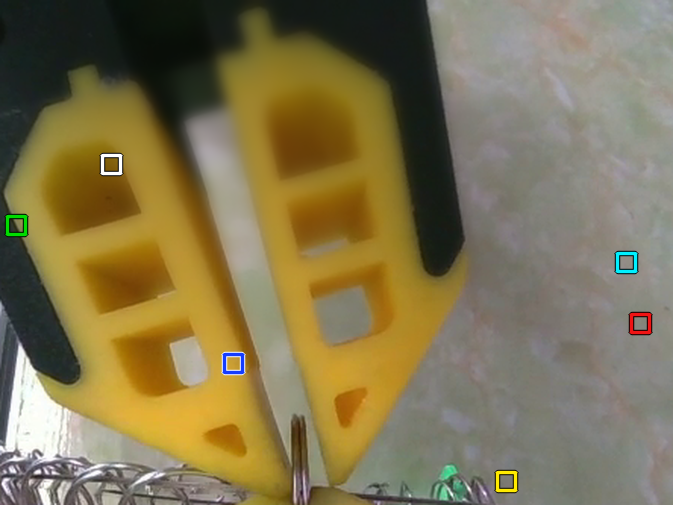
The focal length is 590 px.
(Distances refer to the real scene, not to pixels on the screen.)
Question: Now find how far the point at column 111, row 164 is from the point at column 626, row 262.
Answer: 28.2 cm

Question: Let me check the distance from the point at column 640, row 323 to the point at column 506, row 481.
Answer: 10.3 cm

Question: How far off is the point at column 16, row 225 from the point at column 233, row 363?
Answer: 3.3 cm

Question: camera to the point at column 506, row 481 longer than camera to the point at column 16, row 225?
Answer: Yes

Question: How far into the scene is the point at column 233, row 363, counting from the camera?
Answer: 7.8 cm

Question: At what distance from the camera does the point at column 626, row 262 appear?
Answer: 29.9 cm

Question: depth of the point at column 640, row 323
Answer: 28.6 cm

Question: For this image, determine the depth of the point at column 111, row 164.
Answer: 7.5 cm

